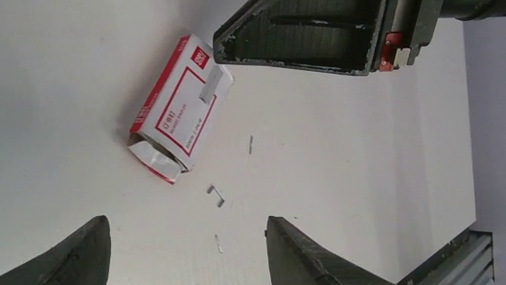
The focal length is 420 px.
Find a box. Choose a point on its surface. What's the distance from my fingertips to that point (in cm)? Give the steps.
Where the fingertips would meet: at (188, 227), depth ≈ 14.9 cm
Box: at (169, 130), depth ≈ 21.3 cm
Forward = object depth - fingertip depth = 21.3 - 14.9 = 6.4 cm
Right of the fingertips ≈ -1.1 cm
Down from the fingertips ≈ -4.3 cm
Distance = sqrt(forward^2 + right^2 + down^2) = sqrt(6.4^2 + (-1.1)^2 + (-4.3)^2) = 7.8 cm
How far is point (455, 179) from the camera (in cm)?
56.4
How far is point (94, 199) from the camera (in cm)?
20.0
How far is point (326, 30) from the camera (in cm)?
21.0
